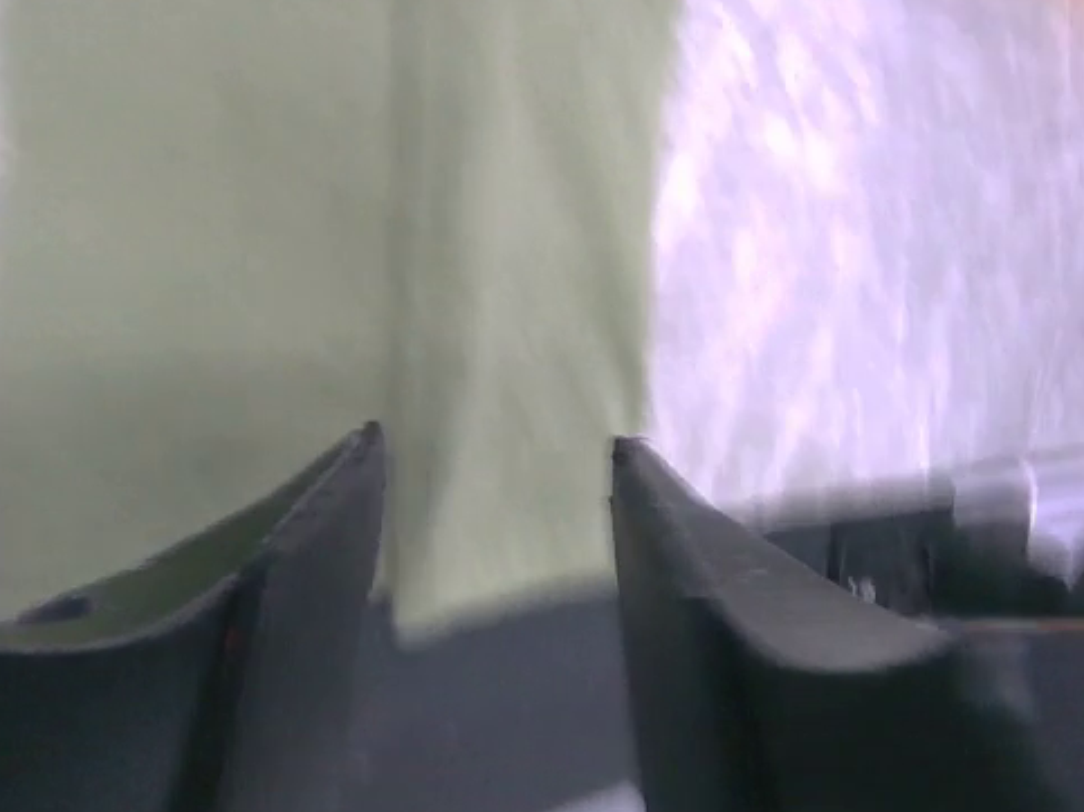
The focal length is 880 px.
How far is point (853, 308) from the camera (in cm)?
45.0
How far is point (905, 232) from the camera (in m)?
0.468
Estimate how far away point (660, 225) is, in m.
0.367
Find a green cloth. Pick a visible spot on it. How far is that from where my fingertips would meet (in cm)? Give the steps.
Where the fingertips would meet: pixel (495, 453), depth ≈ 14.9 cm
Green cloth: pixel (337, 63), depth ≈ 28.0 cm
Ahead = object depth − fingertip depth = 28.0 − 14.9 = 13.1 cm
Right of the fingertips ≈ -5.6 cm
Down from the fingertips ≈ -10.9 cm
Distance = √(ahead² + right² + down²) = √(13.1² + (-5.6)² + (-10.9)²) = 17.9 cm
